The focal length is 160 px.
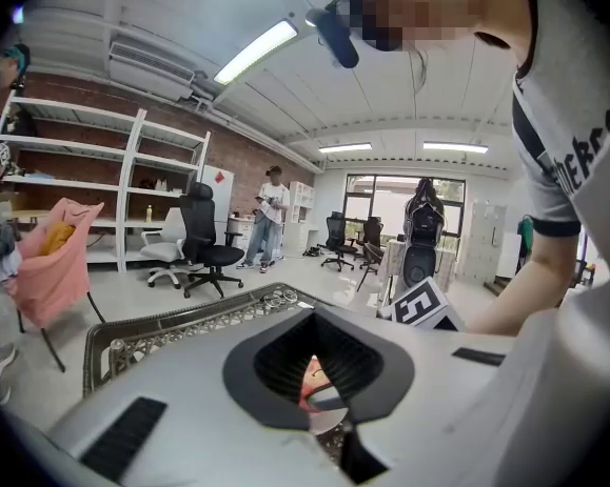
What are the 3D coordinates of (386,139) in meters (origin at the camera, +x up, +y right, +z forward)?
(2.043, 1.619, 2.527)

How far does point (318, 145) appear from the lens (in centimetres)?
328.1

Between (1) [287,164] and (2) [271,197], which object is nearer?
(2) [271,197]

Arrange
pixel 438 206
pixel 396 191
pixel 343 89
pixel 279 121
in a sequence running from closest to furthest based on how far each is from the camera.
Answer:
pixel 438 206, pixel 343 89, pixel 279 121, pixel 396 191

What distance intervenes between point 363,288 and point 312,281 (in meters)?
0.720

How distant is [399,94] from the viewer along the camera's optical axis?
4.377ft

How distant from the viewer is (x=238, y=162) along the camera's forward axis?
102.96 inches

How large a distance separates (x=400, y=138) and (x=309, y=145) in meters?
2.032

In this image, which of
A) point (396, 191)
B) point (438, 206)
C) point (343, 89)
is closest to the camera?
point (438, 206)

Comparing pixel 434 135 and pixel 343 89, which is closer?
pixel 343 89

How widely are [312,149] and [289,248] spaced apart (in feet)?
8.343

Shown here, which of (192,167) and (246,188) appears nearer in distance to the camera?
(192,167)

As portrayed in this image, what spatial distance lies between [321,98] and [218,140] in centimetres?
183.1

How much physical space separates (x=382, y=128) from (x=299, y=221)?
2.931m

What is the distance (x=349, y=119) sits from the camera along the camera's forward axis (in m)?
2.165

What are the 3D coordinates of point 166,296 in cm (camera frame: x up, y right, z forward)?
(-50.3, -124.2, 114.3)

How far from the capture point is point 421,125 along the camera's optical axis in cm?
169.0

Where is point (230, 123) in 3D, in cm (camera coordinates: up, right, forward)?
(194.3, -123.9, 201.3)

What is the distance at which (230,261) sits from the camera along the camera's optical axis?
1.355 m

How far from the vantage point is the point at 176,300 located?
114.5 cm

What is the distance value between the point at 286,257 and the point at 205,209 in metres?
1.839

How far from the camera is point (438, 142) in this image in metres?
1.738

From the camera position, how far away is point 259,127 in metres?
2.697
